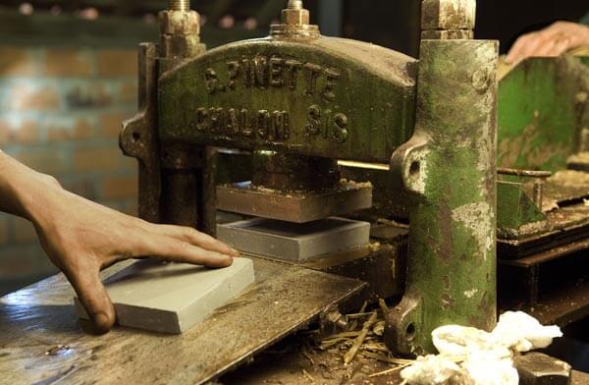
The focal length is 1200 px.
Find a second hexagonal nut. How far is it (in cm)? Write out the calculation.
Location: (179, 23)
Opposite edges: (158, 22), (199, 24)
Size in pixels = √((199 − 158)² + (24 − 22)²) = 41 px
True size ≈ 5.2 cm
Distance = focal length × true size ÷ size in pixels = 1200 × 5.2 ÷ 41 = 152.2 cm
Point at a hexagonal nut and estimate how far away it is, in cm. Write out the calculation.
Location: (448, 34)
Opposite edges: (421, 35), (473, 34)
Size in pixels = √((473 − 421)² + (35 − 34)²) = 52 px
True size ≈ 5.2 cm
Distance = focal length × true size ÷ size in pixels = 1200 × 5.2 ÷ 52 = 120.0 cm
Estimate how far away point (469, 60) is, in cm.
117.7
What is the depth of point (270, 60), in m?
1.32
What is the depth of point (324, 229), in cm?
141.5
